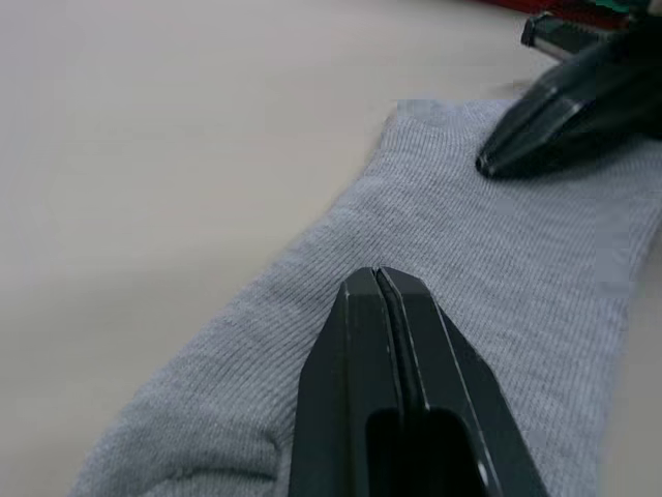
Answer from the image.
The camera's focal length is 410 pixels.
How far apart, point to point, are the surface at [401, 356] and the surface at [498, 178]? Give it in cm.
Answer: 8.6
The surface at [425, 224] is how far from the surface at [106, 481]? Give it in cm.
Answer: 9.0
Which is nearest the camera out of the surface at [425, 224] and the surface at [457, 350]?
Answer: surface at [457, 350]
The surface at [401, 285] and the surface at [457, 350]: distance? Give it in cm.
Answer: 1.7
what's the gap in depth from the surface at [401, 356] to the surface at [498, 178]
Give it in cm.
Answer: 6.4
